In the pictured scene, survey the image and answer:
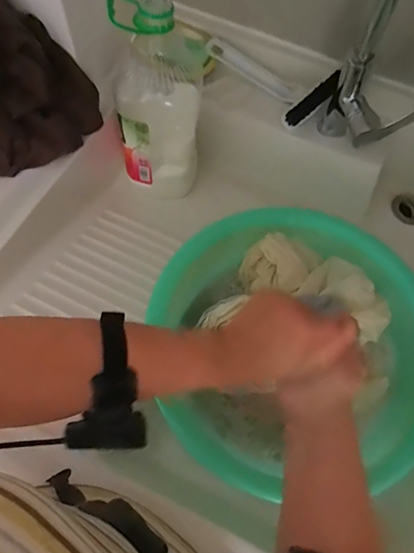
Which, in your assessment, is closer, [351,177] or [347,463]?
[347,463]

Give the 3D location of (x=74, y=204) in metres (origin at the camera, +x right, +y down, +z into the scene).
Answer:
(-0.195, -0.106, 0.611)

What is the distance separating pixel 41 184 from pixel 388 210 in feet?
1.90

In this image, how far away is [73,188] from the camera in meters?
0.60

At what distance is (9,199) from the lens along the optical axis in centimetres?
54.9

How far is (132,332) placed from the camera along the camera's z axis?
0.37m

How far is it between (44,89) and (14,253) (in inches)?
8.63

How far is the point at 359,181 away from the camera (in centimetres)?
64.6

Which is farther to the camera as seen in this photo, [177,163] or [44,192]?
[177,163]

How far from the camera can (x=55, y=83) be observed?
1.808 ft

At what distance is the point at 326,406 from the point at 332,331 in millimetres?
64

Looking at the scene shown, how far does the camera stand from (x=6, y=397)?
0.30m

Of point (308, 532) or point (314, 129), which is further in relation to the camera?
point (314, 129)

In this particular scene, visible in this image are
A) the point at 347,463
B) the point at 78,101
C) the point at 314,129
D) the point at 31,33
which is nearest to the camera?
the point at 347,463

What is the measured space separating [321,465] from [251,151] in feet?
1.56

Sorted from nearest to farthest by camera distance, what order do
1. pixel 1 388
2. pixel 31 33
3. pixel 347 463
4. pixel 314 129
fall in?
1. pixel 1 388
2. pixel 347 463
3. pixel 31 33
4. pixel 314 129

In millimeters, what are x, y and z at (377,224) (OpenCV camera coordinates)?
(311, -94, 757)

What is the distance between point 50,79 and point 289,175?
367 mm

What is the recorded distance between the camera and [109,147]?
65.2 centimetres

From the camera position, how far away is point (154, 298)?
502 mm

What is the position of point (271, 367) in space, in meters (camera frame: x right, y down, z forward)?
(0.057, 0.080, 0.366)

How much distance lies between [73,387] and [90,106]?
42.9cm

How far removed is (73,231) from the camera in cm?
61.4
